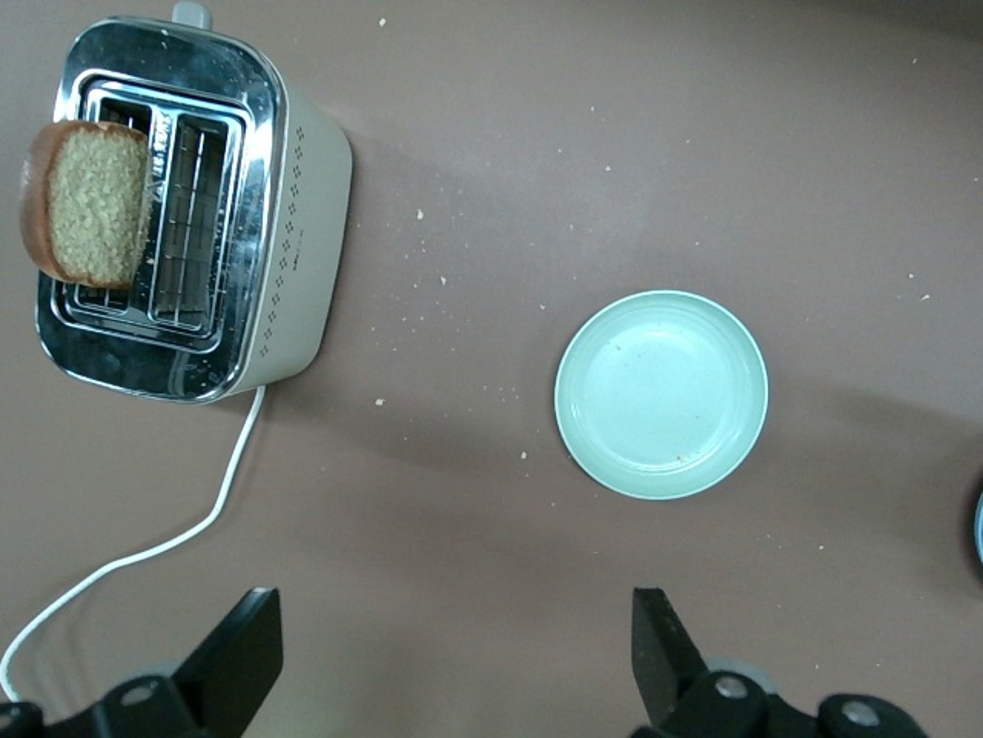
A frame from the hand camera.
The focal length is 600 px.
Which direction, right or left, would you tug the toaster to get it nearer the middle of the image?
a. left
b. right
b
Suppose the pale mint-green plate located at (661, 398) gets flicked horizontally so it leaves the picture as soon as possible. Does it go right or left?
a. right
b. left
a
